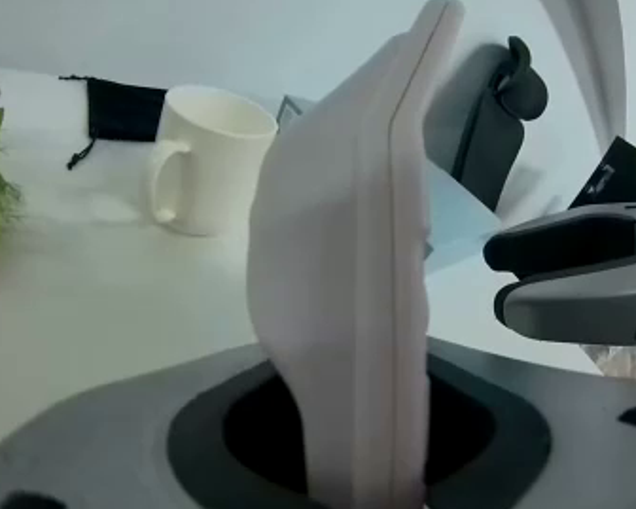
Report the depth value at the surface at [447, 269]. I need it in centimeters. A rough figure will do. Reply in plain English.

33 centimetres from the camera.

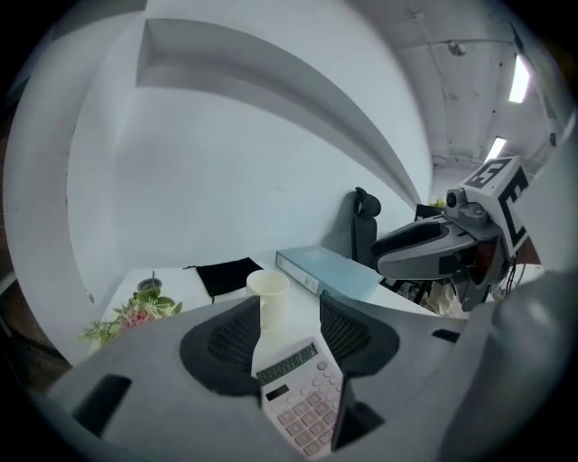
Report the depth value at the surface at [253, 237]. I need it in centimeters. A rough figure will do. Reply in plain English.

52 centimetres from the camera.

